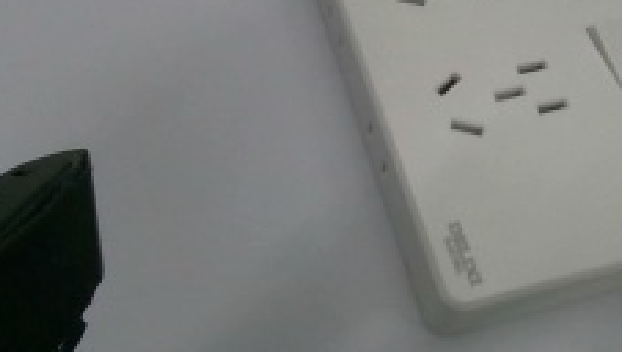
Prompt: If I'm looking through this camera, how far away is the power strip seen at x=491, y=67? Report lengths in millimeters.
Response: 159 millimeters

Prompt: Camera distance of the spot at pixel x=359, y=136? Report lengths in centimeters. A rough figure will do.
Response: 18 centimeters

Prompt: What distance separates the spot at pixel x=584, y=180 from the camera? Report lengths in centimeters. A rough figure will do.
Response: 14 centimeters

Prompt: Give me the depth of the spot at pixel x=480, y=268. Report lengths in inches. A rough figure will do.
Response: 5 inches

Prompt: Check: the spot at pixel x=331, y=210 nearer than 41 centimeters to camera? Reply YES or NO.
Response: YES

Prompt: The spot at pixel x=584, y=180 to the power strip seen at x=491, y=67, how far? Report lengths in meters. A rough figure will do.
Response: 0.04 meters

